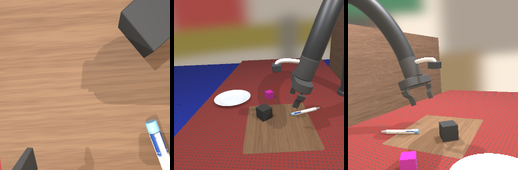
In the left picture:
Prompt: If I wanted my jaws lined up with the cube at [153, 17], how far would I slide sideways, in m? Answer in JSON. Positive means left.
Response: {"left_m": -0.039}

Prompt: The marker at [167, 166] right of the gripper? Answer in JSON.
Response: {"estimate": true}

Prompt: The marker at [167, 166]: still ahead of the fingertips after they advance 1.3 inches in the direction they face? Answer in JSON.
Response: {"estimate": true}

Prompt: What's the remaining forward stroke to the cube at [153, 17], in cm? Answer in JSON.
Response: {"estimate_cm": 8.8}

